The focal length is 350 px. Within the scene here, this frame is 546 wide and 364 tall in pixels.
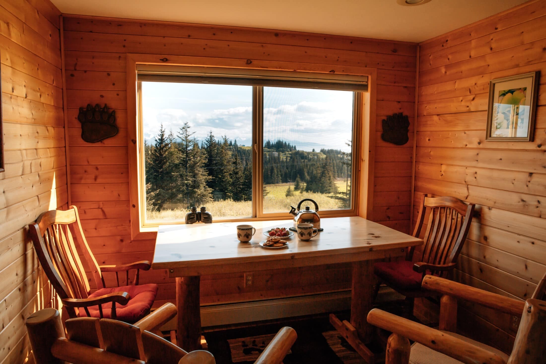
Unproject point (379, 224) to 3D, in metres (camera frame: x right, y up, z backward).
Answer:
(0.87, -0.35, -2.83)

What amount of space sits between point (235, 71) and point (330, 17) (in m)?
0.83

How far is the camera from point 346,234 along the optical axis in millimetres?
2473

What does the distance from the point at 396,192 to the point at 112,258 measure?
2.54m

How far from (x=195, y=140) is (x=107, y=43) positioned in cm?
95

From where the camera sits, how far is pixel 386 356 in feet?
4.82

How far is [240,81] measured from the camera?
2.84 meters

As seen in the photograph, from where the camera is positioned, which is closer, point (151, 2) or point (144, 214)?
point (151, 2)

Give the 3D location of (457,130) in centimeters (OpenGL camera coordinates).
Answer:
(148, 41, -278)

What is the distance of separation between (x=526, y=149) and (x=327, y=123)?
5.05 feet

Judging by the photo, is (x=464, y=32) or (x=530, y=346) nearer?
(x=530, y=346)

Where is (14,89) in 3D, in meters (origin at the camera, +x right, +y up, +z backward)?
(-1.33, 0.48, -1.78)

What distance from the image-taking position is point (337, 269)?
3.17 meters

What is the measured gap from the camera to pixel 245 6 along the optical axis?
2.35m

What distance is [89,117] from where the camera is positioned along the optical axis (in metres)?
2.56

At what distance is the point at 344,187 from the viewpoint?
10.9ft

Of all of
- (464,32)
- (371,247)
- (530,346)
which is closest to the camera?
(530,346)

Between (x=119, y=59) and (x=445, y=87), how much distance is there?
8.60 feet

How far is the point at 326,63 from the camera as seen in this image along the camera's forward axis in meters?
2.97

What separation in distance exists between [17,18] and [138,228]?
60.8 inches

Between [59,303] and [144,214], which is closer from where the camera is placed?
[59,303]

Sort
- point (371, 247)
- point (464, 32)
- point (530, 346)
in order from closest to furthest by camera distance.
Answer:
point (530, 346), point (371, 247), point (464, 32)

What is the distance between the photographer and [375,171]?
320 cm
